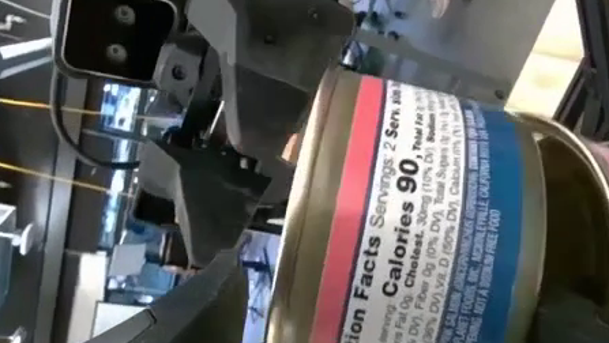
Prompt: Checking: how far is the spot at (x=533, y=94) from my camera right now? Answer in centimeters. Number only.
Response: 59.0

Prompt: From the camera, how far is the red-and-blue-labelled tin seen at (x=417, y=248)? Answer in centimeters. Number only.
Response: 7.6

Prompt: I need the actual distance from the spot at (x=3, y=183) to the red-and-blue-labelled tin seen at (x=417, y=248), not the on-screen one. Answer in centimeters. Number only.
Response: 457.0

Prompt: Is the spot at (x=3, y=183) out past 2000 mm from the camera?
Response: yep

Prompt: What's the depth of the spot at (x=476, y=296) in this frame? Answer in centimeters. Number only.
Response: 7.6

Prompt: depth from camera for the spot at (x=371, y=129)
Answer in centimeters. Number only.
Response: 8.3

